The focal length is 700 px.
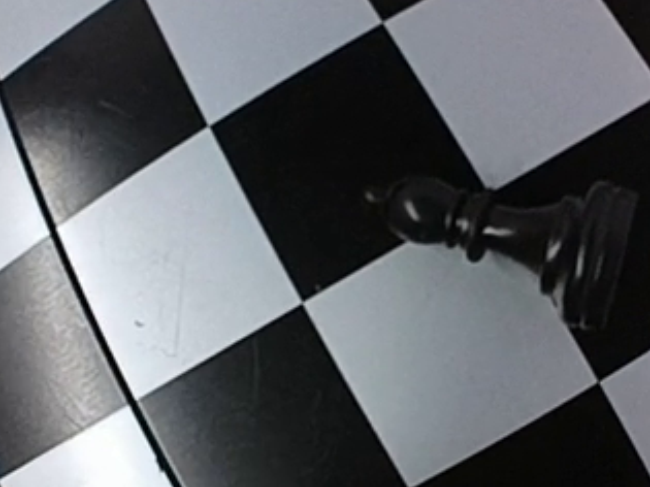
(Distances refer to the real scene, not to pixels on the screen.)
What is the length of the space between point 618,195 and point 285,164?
4.9 cm

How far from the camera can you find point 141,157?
111mm

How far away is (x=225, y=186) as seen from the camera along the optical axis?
0.11m

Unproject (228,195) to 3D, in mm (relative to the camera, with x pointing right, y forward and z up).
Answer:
(-15, 107, 7)

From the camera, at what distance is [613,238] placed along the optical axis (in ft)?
0.28

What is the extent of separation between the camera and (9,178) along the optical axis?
116mm

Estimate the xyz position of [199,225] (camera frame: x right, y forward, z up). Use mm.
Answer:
(-19, 108, 3)

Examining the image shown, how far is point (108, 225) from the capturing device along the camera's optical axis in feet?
0.36

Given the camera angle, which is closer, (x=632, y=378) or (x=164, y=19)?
(x=632, y=378)

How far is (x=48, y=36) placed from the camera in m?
0.12

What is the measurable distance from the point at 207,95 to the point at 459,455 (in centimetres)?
6.7

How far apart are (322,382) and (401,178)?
32 millimetres

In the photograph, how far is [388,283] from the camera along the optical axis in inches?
3.97

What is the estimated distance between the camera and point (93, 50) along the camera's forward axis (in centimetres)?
11.5

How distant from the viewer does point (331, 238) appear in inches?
4.07

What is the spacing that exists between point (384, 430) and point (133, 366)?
0.04 meters

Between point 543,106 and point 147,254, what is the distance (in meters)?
0.07

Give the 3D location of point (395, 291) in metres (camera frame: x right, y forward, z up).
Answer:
(0.010, 0.101, -0.007)

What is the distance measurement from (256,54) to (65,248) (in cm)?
4.5
